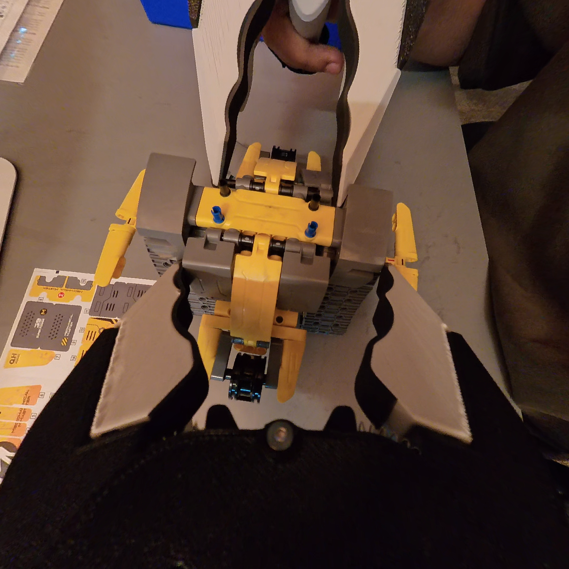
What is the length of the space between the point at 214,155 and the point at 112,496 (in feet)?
0.436

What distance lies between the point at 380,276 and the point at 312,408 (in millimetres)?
150

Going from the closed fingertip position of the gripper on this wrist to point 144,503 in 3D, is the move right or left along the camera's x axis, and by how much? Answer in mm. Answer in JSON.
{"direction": "left", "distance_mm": 25}

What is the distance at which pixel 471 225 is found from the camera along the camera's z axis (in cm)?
27.5

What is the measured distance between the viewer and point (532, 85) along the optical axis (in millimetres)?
241

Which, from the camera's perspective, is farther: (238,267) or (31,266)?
(31,266)

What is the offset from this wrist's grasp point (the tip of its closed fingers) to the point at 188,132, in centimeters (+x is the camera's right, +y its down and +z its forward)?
(-11.6, -16.7, 13.3)

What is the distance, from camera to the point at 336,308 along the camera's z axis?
16.7cm

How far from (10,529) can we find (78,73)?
452 millimetres

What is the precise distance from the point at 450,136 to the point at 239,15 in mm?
319

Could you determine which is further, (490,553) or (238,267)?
(238,267)

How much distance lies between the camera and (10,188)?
0.817ft

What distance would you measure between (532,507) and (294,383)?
0.115 meters

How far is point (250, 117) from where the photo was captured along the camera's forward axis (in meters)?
0.297

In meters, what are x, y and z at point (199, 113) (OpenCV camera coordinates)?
(-0.105, -0.211, 0.294)

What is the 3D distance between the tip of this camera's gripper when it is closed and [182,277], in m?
0.061

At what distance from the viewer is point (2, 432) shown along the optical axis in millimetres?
198

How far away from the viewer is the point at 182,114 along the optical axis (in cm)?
29.2

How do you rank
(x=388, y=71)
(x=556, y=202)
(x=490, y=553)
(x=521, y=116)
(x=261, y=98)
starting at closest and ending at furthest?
(x=490, y=553) < (x=388, y=71) < (x=556, y=202) < (x=521, y=116) < (x=261, y=98)

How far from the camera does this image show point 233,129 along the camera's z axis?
0.124 m

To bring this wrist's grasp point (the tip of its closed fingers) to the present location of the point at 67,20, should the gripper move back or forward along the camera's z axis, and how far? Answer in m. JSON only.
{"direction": "forward", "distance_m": 0.166}

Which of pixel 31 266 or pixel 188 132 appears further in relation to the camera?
pixel 188 132

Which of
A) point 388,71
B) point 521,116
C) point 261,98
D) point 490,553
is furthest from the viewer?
point 261,98

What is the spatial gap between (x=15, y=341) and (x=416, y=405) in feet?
1.045

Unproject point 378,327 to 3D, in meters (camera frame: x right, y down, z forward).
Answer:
(0.041, 0.019, 0.104)

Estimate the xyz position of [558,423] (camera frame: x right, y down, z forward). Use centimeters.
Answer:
(25.7, 13.1, 22.5)

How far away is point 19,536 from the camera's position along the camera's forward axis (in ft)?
0.137
